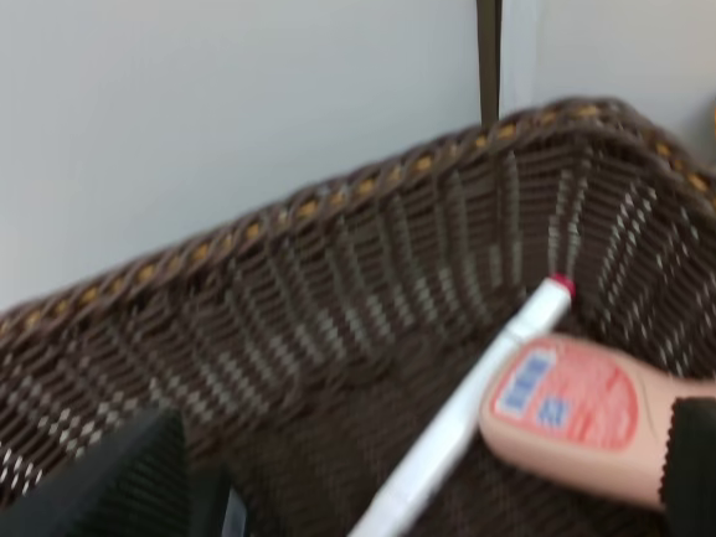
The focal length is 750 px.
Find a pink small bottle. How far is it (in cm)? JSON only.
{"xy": [583, 413], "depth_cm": 26.1}
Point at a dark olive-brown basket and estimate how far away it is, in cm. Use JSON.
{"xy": [371, 252], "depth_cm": 29.5}
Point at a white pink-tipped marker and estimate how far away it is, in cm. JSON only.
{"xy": [472, 413], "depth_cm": 29.2}
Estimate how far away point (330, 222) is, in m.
0.280
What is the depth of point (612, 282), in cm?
31.6
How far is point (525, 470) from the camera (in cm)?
29.7
